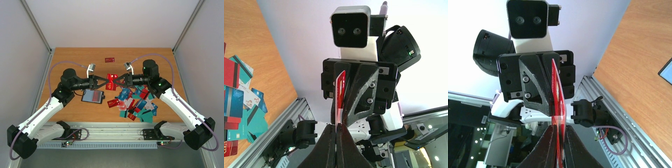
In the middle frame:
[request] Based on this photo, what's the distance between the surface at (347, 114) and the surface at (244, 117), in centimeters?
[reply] 40.5 cm
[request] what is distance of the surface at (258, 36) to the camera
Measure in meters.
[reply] 0.567 m
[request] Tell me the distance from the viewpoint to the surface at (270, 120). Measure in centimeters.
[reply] 50.0 cm
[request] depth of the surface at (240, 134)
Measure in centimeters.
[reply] 37.1 cm
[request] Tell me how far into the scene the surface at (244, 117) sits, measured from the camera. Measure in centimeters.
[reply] 40.0 cm
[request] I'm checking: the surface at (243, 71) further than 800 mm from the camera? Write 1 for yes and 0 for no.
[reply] 0
